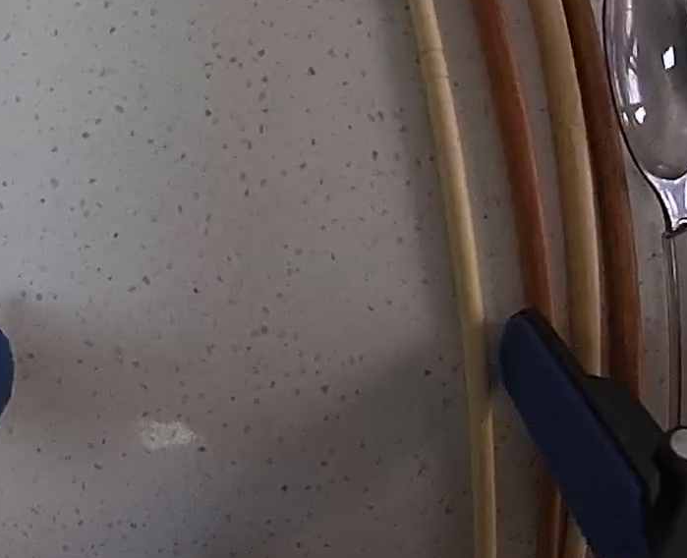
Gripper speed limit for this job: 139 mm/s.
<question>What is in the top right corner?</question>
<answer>It is a clear, shiny object that looks like a plastic spoon.</answer>
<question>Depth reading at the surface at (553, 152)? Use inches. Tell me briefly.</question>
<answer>Close to 4.8 in.</answer>
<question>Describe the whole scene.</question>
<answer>Four thin wooden sticks, two pale and two reddish-brown, lie on a speckled grey surface beside a clear spoon-like object. A gripper finger with a dark blue pad overlaps the sticks at the lower right, and a bit of blue shows at the left edge. Most of the left side is bare surface with a small whitish patch.</answer>
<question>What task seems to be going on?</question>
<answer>The gripper seems to be reaching for the thin wooden sticks, likely to pick one up.</answer>
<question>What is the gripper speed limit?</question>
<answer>The gripper speed limit is 139 mm/s.</answer>
